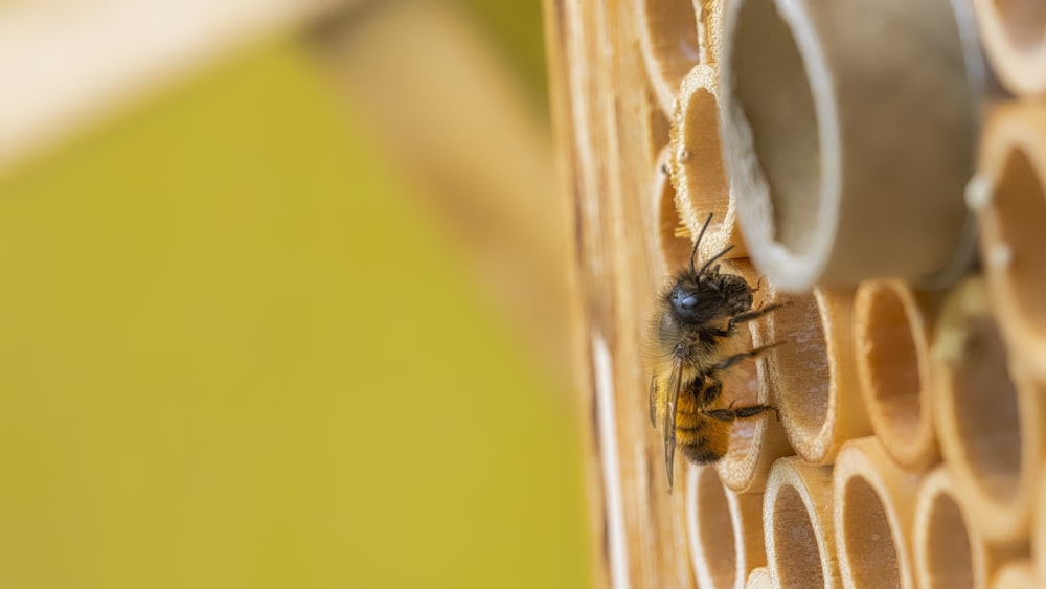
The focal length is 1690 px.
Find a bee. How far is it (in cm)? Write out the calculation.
Pixel: (698, 357)
Edges: (671, 486), (710, 214)
Span in the image = √((710 - 671)² + (486 - 214)²) = 275 px
Physical span ≈ 1.4 cm
Depth = focal length · physical span / span in the image = 1690 · 1.4 / 275 = 8.6 cm
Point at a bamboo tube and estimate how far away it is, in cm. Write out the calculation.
Pixel: (751, 391)
Edges: (747, 262), (751, 492)
Span in the image = √((751 - 747)² + (492 - 262)²) = 230 px
Physical span ≈ 1.1 cm
Depth = focal length · physical span / span in the image = 1690 · 1.1 / 230 = 8.1 cm
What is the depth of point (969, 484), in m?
0.060
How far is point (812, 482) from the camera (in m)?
0.073
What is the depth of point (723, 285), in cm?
7.9
